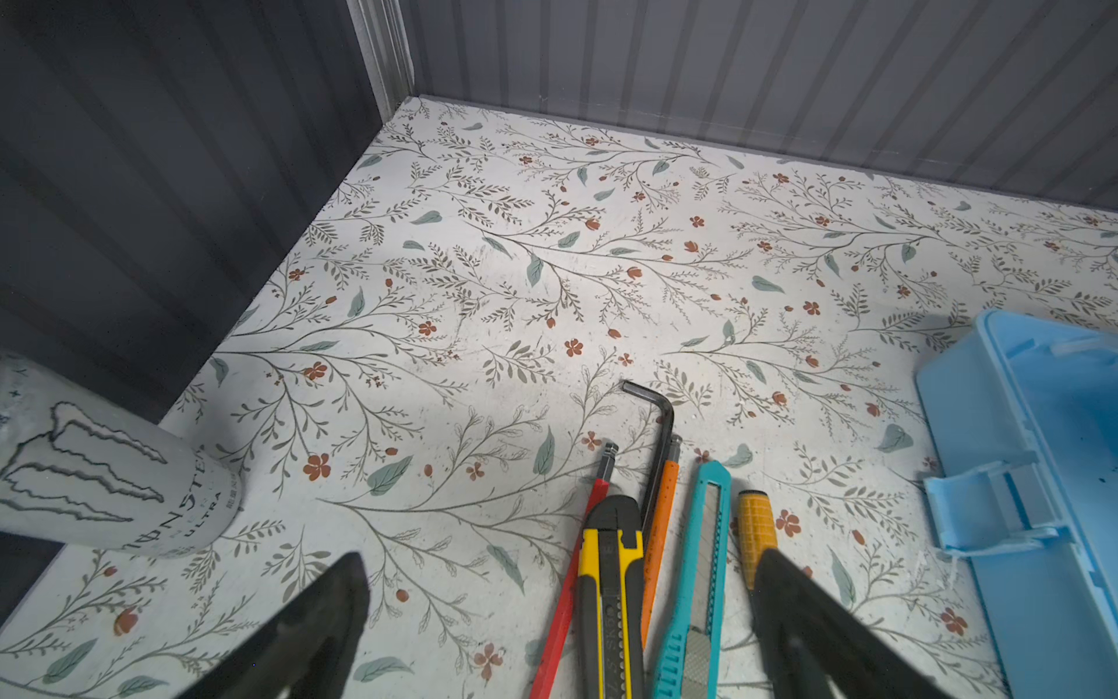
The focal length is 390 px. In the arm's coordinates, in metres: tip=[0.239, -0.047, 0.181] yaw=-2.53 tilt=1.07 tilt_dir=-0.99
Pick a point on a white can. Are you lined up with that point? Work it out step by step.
White can: pixel (102, 482)
Going straight down, the gripper lands at: (542, 616)
Error right in the image ≈ -0.200 m
Error up in the image ≈ 0.046 m
Image right, in the arm's axes = (cos(yaw), sin(yaw)) = (cos(-2.53), sin(-2.53)) = (-0.819, -0.574)
Image up, in the arm's axes = (-sin(yaw), cos(yaw)) = (0.574, -0.819)
Move = error right × image right + error up × image up = -0.200 × (-0.819, -0.574) + 0.046 × (0.574, -0.819) = (0.190, 0.077) m
Target = tip + move = (0.239, -0.047) + (0.190, 0.077) = (0.429, 0.030) m
Distance to move = √(0.190² + 0.077²) = 0.205 m
Lined up (within 0.02 m)? 0.205 ≥ 0.02, so no
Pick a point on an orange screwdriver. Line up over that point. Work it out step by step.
Orange screwdriver: pixel (658, 535)
Going straight down, the gripper lands at: (542, 616)
Error right in the image ≈ 0.075 m
Error up in the image ≈ 0.041 m
Image right, in the arm's axes = (cos(yaw), sin(yaw)) = (cos(-2.53), sin(-2.53)) = (-0.819, -0.574)
Image up, in the arm's axes = (-sin(yaw), cos(yaw)) = (0.574, -0.819)
Move = error right × image right + error up × image up = 0.075 × (-0.819, -0.574) + 0.041 × (0.574, -0.819) = (-0.038, -0.077) m
Target = tip + move = (0.239, -0.047) + (-0.038, -0.077) = (0.201, -0.124) m
Distance to move = √((-0.038)² + (-0.077)²) = 0.086 m
Lined up to begin with (within 0.02 m)? 0.086 ≥ 0.02, so no
